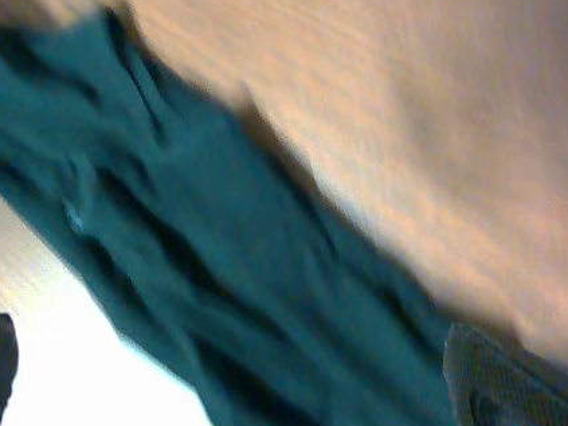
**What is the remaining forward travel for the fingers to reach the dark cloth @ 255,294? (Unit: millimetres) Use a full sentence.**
The gripper's remaining advance to be level with the dark cloth @ 255,294 is 126 mm.

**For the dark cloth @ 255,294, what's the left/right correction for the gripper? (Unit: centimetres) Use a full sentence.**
To line the gripper up with the dark cloth @ 255,294, it needs to move 1.4 cm to the right.

